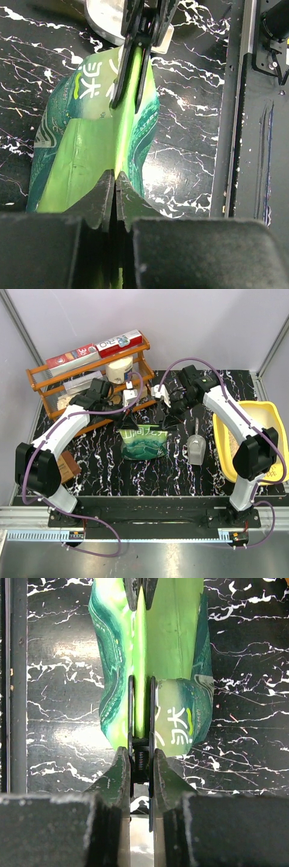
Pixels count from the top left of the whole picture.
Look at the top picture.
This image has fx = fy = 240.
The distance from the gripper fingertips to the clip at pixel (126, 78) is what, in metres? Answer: 0.06 m.
